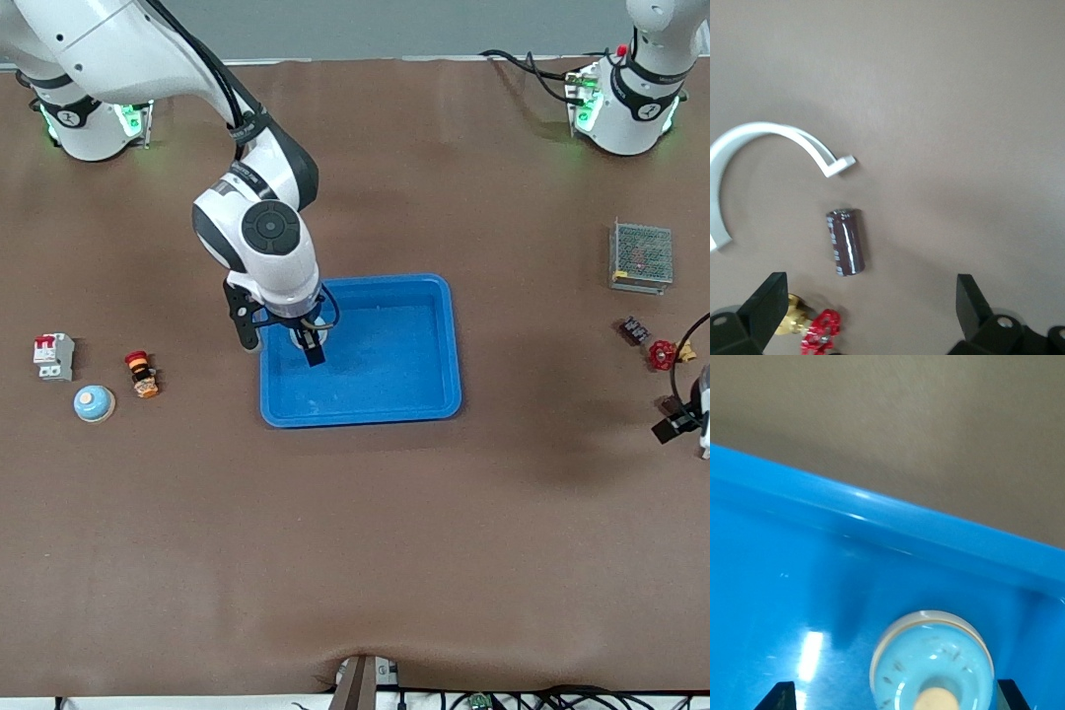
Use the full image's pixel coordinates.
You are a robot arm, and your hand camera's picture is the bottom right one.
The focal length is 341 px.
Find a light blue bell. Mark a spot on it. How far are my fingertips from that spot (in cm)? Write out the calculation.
Where the fingertips would meet: at (896, 686), depth ≈ 16.4 cm
Light blue bell: at (932, 689), depth ≈ 14.6 cm
Forward = object depth - fingertip depth = 14.6 - 16.4 = -1.8 cm
Right of the fingertips ≈ 1.7 cm
Down from the fingertips ≈ -0.5 cm
Distance = √(forward² + right² + down²) = √((-1.8)² + 1.7² + (-0.5)²) = 2.5 cm
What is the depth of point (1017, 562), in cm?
15.3
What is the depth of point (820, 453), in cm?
17.6
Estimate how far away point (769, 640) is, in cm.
18.6
